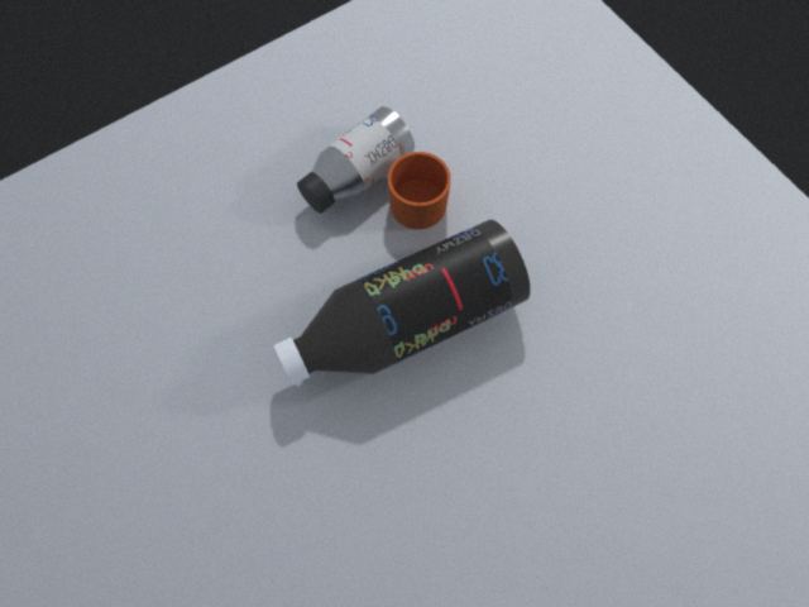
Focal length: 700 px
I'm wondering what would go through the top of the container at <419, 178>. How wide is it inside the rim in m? 0.043
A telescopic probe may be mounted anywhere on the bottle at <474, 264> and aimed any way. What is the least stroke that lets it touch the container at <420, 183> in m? 0.031
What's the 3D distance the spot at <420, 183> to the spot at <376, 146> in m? 0.051
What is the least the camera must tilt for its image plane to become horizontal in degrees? 22
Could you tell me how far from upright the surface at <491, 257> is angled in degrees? 82
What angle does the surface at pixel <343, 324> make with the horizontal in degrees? 29
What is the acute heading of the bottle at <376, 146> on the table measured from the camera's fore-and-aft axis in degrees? 46
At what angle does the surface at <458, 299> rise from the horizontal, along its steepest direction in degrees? 37
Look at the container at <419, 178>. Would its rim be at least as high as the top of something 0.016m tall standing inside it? yep
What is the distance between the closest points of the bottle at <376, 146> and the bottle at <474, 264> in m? 0.073
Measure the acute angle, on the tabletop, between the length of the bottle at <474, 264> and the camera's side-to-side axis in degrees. 27
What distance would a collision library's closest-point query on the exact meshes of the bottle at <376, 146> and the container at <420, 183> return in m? 0.007
